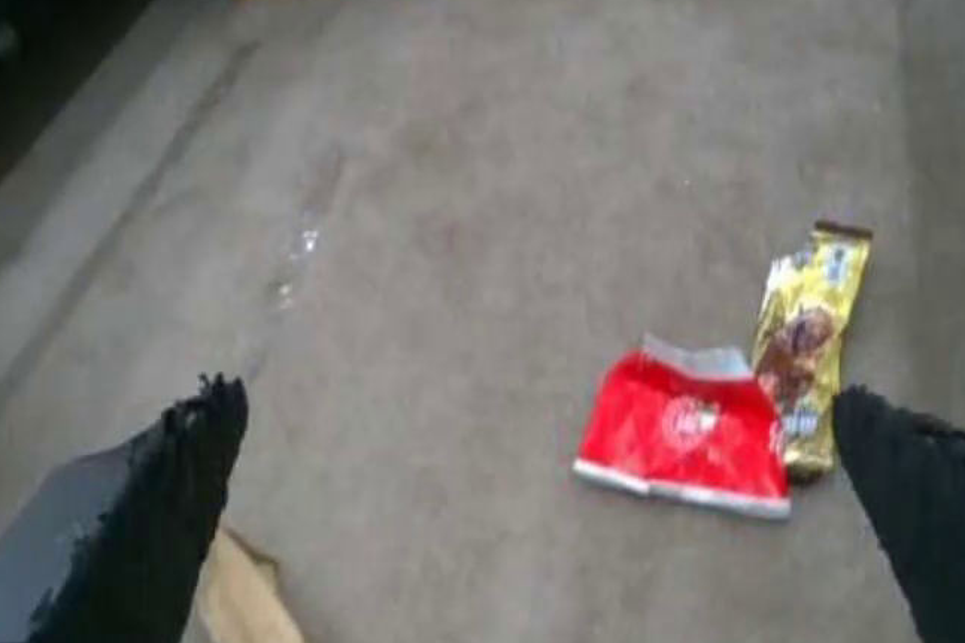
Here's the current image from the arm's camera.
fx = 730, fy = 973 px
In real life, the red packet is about 0.147 metres long.
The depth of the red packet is 0.579 metres.
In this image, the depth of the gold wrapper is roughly 0.633 metres.
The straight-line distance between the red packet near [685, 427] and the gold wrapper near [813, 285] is 0.167 metres.
